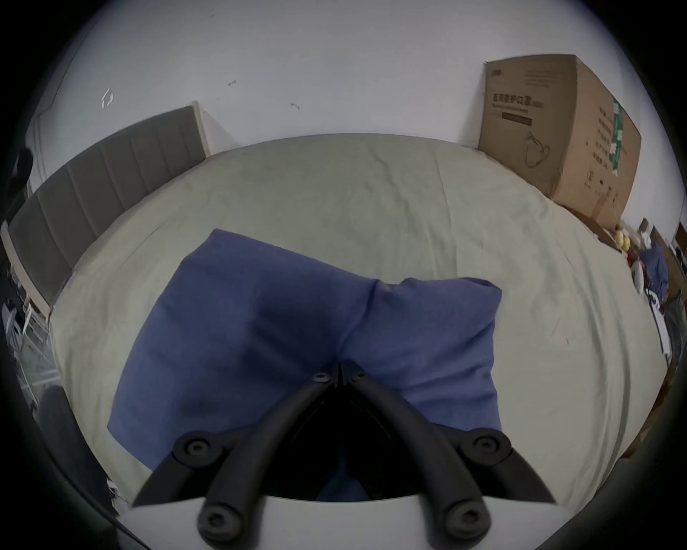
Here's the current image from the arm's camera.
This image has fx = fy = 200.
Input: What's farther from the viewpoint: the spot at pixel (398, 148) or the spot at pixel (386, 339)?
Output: The spot at pixel (398, 148), I'd say.
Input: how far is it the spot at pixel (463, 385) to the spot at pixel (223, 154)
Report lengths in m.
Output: Around 1.346 meters.
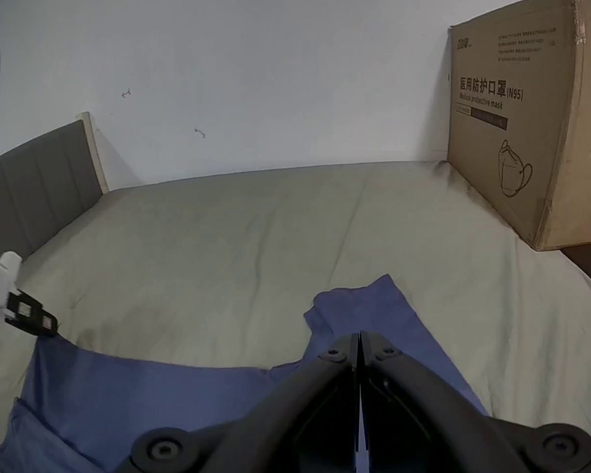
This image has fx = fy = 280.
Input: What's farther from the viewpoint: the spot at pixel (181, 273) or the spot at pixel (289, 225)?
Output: The spot at pixel (289, 225), I'd say.
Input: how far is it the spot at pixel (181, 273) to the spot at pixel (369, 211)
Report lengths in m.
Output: Around 0.423 meters.
